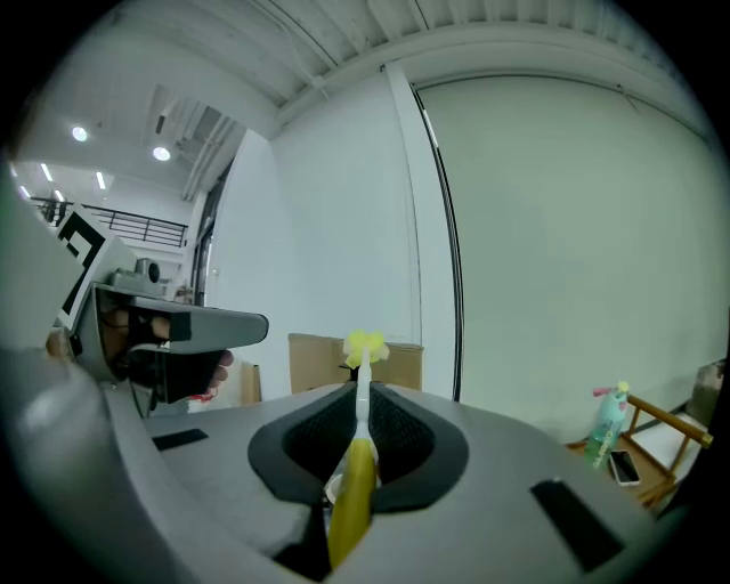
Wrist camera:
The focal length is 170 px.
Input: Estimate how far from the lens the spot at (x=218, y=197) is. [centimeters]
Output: Somewhere near 323.1 cm.
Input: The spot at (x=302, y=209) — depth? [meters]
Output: The camera is 0.836 m from the spot at (x=302, y=209).
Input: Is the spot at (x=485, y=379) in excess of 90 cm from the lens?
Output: nope
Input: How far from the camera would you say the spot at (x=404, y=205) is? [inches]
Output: I'd estimate 22.2 in.
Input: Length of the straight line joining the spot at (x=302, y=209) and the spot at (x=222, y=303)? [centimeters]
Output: 117.5 cm or so.
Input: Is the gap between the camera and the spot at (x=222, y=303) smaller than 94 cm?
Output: nope
